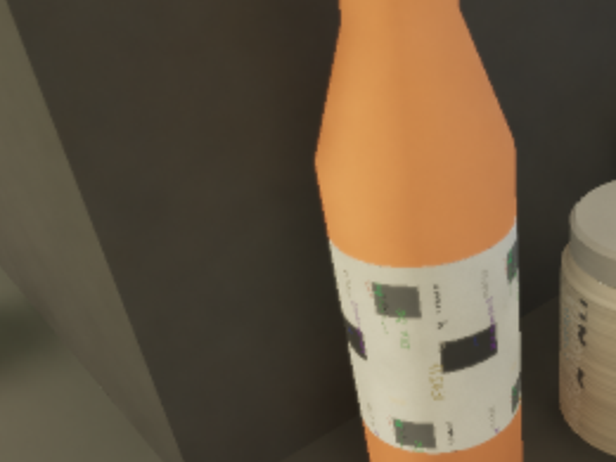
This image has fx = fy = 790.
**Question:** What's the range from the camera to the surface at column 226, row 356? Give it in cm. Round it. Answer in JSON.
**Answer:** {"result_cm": 30}

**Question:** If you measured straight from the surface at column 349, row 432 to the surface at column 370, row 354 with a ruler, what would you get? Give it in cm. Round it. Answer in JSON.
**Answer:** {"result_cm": 10}

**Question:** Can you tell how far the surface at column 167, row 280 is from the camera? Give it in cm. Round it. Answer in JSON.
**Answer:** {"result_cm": 28}

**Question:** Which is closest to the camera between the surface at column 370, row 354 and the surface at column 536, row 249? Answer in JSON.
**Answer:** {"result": "surface at column 370, row 354"}

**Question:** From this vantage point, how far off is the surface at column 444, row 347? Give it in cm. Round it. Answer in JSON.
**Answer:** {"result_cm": 24}

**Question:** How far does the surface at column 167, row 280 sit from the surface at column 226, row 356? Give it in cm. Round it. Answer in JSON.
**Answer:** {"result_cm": 4}

